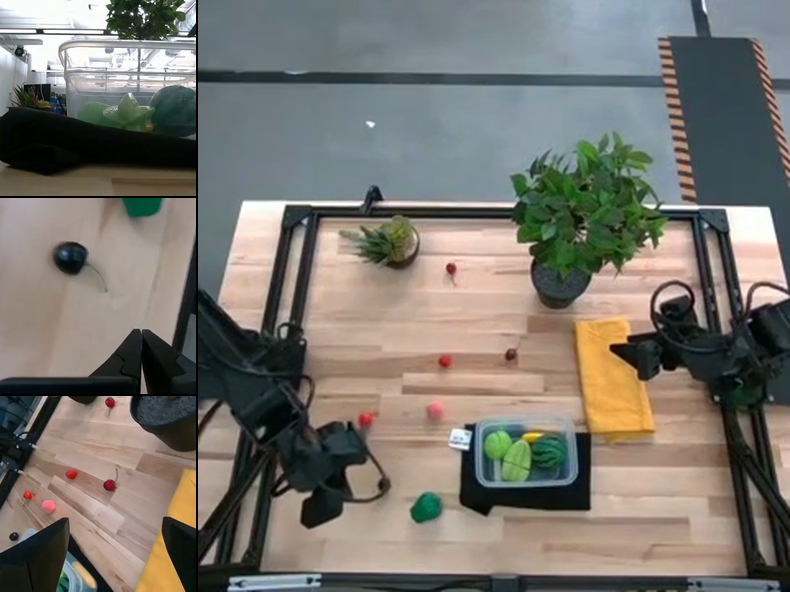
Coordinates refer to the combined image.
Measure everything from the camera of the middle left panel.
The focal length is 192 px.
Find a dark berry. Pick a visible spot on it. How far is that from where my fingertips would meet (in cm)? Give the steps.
Where the fingertips would meet: at (144, 339), depth ≈ 11.0 cm
Dark berry: at (69, 258), depth ≈ 13.7 cm
Ahead = object depth − fingertip depth = 13.7 − 11.0 = 2.7 cm
Right of the fingertips ≈ -5.1 cm
Down from the fingertips ≈ -5.3 cm
Distance = √(ahead² + right² + down²) = √(2.7² + (-5.1)² + (-5.3)²) = 7.8 cm
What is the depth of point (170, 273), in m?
0.23
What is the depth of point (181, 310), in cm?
24.7
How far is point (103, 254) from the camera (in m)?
0.18
